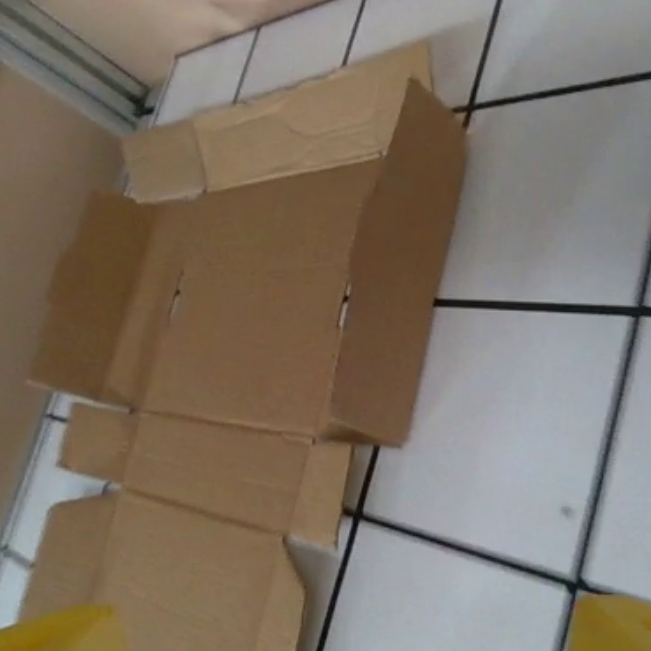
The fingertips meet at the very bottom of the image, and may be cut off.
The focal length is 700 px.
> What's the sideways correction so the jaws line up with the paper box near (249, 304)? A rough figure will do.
I'd say 5 centimeters to the left.
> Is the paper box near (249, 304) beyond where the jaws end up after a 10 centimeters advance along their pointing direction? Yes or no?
Yes.
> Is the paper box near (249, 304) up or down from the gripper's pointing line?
Shift down.
